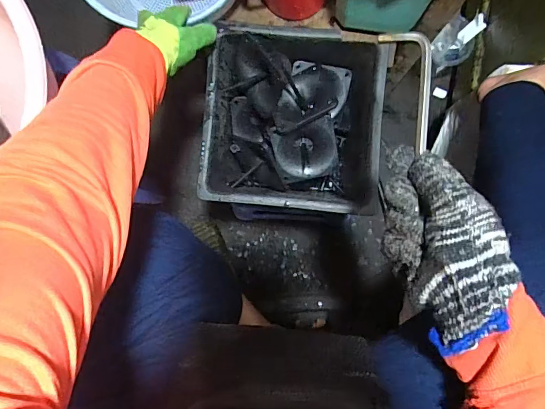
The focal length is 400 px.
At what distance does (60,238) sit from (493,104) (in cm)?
61.9

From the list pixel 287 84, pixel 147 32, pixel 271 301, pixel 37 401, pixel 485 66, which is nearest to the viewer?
pixel 37 401

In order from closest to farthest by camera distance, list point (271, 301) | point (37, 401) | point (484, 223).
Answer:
point (37, 401), point (484, 223), point (271, 301)

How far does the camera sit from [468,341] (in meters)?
0.280

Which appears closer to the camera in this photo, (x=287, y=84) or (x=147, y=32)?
(x=147, y=32)

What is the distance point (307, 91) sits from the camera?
0.598 m

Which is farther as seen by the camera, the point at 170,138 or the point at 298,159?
the point at 170,138

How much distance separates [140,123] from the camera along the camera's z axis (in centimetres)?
35.4

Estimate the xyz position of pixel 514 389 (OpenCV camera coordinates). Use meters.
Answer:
(0.161, 0.122, 0.267)

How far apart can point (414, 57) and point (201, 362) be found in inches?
25.75

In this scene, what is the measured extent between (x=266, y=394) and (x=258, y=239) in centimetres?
77.0

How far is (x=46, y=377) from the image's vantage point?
17.3cm

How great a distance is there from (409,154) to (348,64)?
0.338 m

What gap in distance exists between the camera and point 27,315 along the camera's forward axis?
0.178m

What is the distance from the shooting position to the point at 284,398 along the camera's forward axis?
0.288 meters

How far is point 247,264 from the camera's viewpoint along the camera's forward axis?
1.049 m

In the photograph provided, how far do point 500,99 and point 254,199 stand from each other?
39.7 cm

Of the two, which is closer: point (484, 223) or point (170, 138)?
point (484, 223)

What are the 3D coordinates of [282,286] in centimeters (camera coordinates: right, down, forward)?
(2.5, 21.1, 103.7)

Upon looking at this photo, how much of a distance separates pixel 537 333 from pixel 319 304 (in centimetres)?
75.4

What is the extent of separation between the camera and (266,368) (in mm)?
301

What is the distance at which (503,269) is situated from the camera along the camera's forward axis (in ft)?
0.901

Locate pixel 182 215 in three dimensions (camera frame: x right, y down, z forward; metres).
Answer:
(-0.239, 0.028, 1.067)
